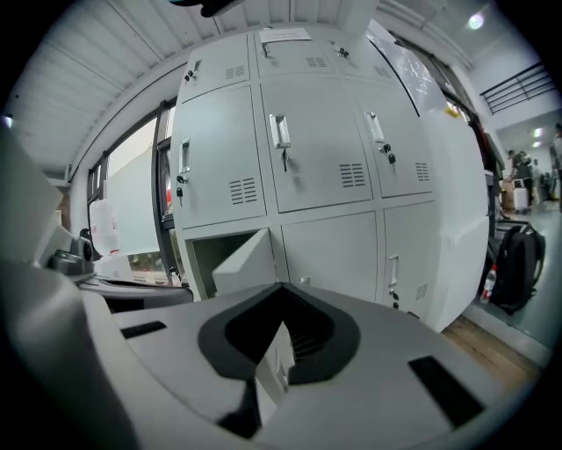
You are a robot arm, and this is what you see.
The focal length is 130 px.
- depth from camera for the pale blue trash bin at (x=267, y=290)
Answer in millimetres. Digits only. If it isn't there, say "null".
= null
